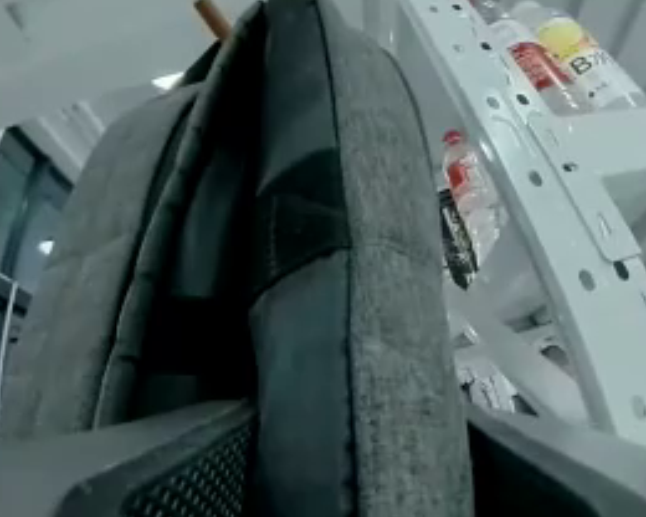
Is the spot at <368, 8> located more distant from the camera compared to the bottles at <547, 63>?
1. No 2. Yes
2
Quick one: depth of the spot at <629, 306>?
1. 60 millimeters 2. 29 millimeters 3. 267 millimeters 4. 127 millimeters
4
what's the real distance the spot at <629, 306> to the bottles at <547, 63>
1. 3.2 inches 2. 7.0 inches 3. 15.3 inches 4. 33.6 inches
2
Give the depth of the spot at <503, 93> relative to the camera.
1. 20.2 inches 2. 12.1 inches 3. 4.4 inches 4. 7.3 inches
4
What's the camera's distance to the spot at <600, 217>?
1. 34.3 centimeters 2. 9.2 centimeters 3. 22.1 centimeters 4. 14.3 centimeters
4
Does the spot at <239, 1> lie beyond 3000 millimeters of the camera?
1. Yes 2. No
2
